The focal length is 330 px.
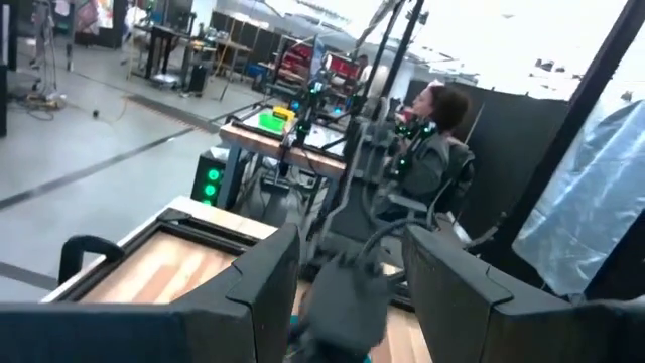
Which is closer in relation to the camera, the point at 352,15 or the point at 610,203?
the point at 610,203

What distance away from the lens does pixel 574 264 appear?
7.275 feet

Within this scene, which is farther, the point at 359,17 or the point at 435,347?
the point at 359,17

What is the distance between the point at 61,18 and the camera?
473.5cm

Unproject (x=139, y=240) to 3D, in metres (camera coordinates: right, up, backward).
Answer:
(-0.382, -0.116, -0.670)

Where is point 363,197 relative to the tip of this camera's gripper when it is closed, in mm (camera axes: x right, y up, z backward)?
(37, 3, -286)

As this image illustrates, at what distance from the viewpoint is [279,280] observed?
0.074 metres

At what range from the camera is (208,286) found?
0.064 meters

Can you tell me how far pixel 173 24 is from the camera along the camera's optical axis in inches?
205.45

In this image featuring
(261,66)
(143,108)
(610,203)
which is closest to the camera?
(610,203)

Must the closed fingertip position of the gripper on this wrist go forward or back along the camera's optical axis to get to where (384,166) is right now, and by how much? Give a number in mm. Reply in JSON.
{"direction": "forward", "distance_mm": 323}

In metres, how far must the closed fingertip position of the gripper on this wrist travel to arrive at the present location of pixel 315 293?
0.167

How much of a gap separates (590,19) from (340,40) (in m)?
3.122

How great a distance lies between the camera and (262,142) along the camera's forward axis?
68.27 inches

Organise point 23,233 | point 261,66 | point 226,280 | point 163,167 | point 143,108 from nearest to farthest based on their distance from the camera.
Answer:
point 226,280
point 23,233
point 163,167
point 143,108
point 261,66

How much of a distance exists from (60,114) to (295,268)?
441.0cm

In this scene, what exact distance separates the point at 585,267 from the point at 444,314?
2.725 m

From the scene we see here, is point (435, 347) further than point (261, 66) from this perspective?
No

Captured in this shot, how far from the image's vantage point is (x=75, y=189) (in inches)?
91.41

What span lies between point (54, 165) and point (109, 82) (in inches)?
127.53

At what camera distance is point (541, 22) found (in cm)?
398.9

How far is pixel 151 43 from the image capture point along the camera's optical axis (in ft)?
17.815

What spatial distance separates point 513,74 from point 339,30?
2.582 m

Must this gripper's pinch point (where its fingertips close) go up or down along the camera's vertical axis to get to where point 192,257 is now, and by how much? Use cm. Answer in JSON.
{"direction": "down", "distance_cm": 13.8}

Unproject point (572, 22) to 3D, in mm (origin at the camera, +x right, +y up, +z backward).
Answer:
(2883, 1873, -3745)

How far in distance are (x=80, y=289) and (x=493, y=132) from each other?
154.35 inches

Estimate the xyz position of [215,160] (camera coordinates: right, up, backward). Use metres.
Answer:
(-0.742, 0.158, -2.212)
